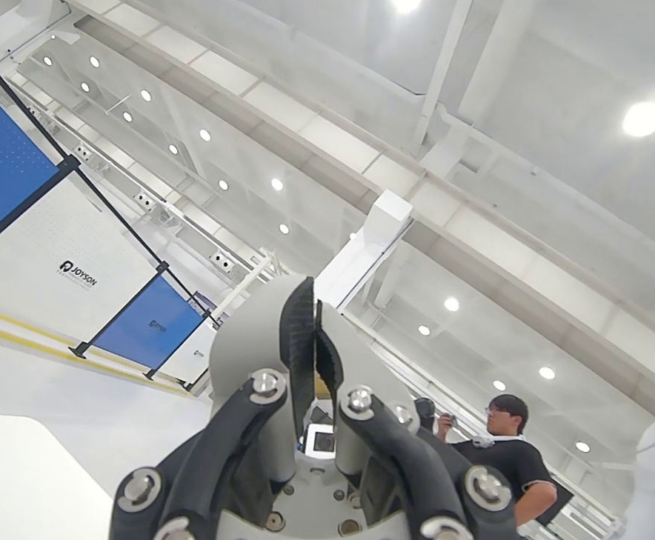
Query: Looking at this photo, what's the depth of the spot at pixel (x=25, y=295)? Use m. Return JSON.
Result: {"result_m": 2.363}
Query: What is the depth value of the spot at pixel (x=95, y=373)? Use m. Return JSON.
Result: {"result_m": 2.952}
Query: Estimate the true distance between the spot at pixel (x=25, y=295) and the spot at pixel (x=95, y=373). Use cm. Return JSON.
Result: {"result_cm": 94.2}
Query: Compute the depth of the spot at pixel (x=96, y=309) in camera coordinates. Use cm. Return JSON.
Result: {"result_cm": 300.1}
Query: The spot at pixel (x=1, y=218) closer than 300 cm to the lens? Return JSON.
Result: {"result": true}
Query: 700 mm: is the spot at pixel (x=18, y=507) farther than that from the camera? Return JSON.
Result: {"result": false}
